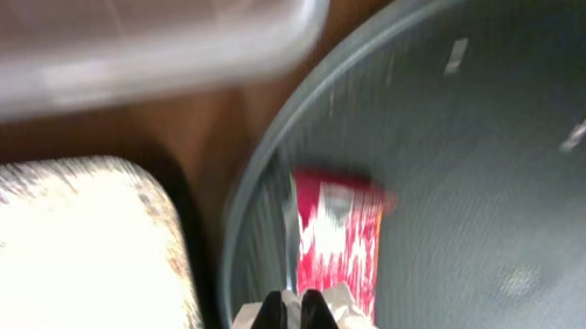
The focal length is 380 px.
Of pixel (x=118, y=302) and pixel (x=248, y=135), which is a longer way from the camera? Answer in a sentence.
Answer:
Pixel (x=118, y=302), it's more distant.
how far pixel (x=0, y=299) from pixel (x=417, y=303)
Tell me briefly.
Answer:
Somewhere around 27.0 centimeters.
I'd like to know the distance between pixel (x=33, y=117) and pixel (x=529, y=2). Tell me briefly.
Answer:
Roughly 25.5 centimeters in a straight line.
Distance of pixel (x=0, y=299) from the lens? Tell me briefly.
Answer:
Estimated at 24.5 centimeters.
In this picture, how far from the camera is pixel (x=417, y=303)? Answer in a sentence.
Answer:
It's roughly 23.6 centimeters from the lens.
